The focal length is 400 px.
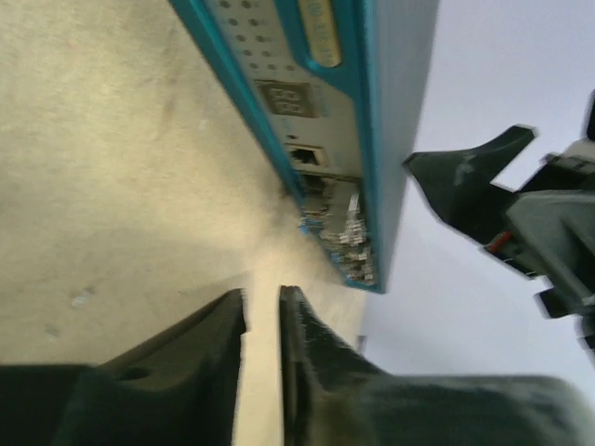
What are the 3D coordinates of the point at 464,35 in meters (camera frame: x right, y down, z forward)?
(0.292, -0.329, 0.705)

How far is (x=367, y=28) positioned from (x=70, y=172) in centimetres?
6.1

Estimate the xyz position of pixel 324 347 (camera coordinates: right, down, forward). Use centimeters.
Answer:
(0.6, 2.9, 9.2)

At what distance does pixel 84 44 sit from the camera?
0.219ft

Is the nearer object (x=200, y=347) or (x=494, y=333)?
(x=200, y=347)

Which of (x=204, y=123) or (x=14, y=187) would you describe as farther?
(x=204, y=123)

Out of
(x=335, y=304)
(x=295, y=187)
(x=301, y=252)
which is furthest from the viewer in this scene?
(x=335, y=304)

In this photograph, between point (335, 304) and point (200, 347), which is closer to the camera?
point (200, 347)

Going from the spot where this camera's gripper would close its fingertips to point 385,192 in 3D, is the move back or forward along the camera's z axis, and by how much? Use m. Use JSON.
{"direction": "forward", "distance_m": 0.033}

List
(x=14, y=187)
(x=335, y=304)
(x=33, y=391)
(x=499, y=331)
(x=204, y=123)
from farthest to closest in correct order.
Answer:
1. (x=499, y=331)
2. (x=335, y=304)
3. (x=204, y=123)
4. (x=14, y=187)
5. (x=33, y=391)

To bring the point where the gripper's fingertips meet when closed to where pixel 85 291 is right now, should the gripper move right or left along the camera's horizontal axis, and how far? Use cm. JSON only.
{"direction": "left", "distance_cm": 3.0}

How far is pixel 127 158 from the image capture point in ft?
0.268

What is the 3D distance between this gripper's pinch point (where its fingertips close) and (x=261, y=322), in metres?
0.041

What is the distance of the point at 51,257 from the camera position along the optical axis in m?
0.068

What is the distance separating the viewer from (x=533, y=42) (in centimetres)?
67.0

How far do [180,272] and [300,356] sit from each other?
0.043 m

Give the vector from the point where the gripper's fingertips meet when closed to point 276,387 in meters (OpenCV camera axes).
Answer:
(-0.001, 0.069, 0.080)

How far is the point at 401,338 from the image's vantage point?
0.751 m

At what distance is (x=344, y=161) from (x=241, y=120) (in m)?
0.039

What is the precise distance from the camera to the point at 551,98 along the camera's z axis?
662 millimetres

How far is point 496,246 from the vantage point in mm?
293

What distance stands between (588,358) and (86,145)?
31.63 inches

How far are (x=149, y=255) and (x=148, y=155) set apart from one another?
0.024 metres

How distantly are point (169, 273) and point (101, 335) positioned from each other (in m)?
0.025

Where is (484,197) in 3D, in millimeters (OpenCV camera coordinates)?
(149, -20, 321)

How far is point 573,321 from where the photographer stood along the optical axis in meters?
0.652

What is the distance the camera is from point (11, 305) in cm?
6.2
